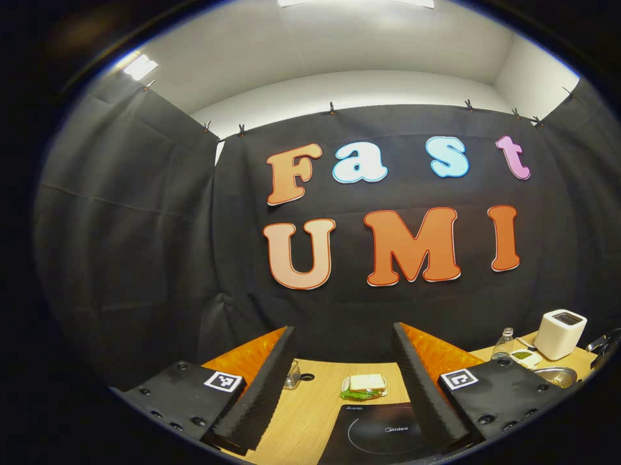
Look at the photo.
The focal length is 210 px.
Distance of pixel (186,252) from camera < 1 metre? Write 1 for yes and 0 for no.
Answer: 1
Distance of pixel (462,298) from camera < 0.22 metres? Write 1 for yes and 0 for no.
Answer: 0
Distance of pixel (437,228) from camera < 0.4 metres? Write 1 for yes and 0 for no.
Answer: 0
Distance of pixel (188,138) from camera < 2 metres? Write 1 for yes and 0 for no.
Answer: 1
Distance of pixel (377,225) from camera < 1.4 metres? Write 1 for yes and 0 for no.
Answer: 1
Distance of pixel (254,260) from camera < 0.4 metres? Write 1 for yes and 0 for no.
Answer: 0
